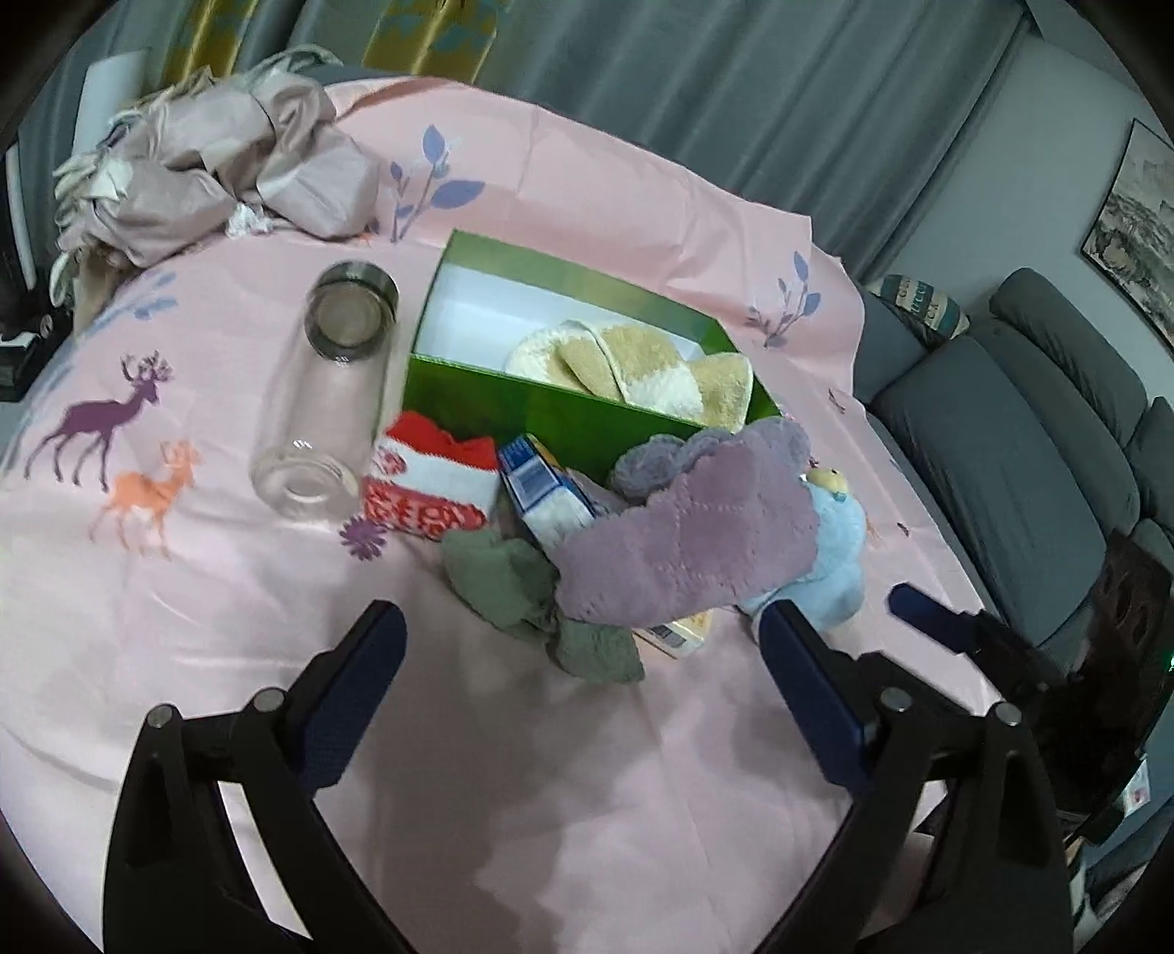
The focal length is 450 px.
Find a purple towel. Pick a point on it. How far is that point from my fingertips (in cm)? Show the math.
Where the fingertips would meet: pixel (588, 597), depth ≈ 13.1 cm
Purple towel: pixel (731, 528), depth ≈ 16.9 cm
Forward = object depth - fingertip depth = 16.9 - 13.1 = 3.8 cm
Right of the fingertips ≈ 5.6 cm
Down from the fingertips ≈ -1.6 cm
Total distance = sqrt(forward^2 + right^2 + down^2) = sqrt(3.8^2 + 5.6^2 + (-1.6)^2) = 7.0 cm
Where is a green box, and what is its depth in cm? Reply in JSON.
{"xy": [483, 273], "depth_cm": 35.2}
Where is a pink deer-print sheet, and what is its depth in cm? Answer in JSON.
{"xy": [511, 806], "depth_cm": 14.2}
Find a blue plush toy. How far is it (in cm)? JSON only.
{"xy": [829, 594], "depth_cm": 22.8}
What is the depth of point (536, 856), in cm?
12.9
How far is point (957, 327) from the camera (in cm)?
86.2
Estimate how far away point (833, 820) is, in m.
0.178
